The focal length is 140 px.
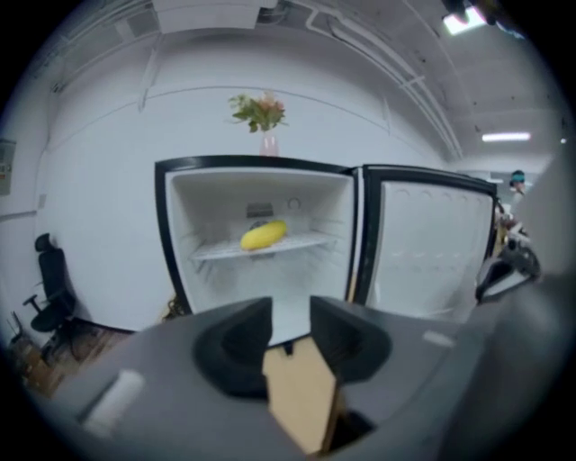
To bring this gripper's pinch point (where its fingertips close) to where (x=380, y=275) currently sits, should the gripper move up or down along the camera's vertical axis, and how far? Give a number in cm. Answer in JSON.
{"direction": "down", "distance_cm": 5.5}

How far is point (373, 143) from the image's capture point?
1.156m

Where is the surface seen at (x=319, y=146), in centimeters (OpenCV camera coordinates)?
(23.5, -66.9, 95.7)

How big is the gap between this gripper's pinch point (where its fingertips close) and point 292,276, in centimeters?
41.8

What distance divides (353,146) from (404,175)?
113.4cm

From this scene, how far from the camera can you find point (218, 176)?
0.209 meters

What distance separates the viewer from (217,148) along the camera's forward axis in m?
0.732

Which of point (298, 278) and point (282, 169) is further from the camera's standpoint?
point (298, 278)

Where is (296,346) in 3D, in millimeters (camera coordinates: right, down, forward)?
(21, 339, 328)

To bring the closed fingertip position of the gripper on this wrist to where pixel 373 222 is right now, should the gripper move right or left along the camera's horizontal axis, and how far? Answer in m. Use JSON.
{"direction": "right", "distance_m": 0.174}

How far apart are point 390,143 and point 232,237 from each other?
1.957m

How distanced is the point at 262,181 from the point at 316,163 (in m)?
0.120

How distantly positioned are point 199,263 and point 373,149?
5.507 feet

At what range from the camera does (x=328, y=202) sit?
0.374m

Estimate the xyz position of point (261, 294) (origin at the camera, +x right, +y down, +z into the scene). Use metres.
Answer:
(-0.103, 0.239, 0.473)

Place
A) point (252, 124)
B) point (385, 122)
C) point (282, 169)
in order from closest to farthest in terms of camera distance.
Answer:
point (282, 169)
point (252, 124)
point (385, 122)

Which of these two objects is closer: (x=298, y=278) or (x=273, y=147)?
(x=273, y=147)

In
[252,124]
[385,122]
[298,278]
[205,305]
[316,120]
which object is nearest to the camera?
[205,305]

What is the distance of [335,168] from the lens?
0.263 meters

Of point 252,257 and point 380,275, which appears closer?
point 380,275

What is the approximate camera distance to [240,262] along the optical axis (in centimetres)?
43.5

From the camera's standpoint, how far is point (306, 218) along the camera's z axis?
19.34 inches

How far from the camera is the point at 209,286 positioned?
0.320 metres

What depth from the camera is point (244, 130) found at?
76.5cm

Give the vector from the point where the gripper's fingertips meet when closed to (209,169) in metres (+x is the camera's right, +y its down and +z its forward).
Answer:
(-0.133, -0.149, 0.074)

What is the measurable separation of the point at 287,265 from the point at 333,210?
263mm

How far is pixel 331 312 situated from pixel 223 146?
3.287 ft
